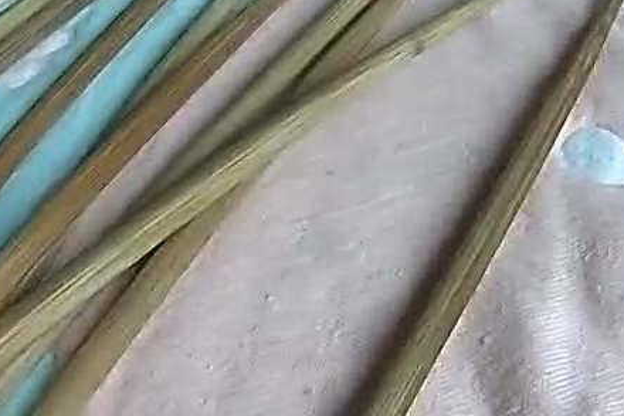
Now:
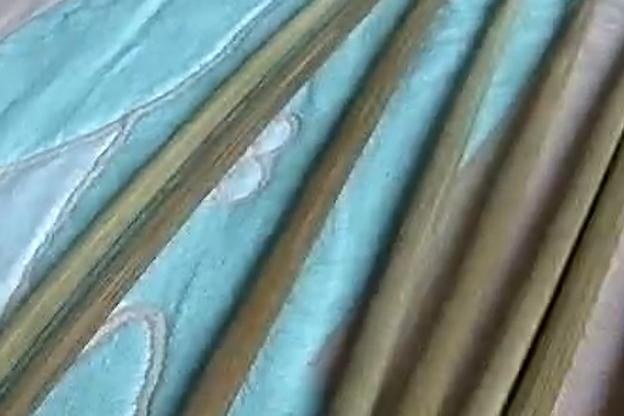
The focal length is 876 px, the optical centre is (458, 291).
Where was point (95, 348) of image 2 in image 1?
out of view
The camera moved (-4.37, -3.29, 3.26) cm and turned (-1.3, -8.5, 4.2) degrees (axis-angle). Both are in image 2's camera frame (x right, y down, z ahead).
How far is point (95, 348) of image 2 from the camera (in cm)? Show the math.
In image 1: out of view, so can't triangulate
Depth by eye: about 17.5 cm
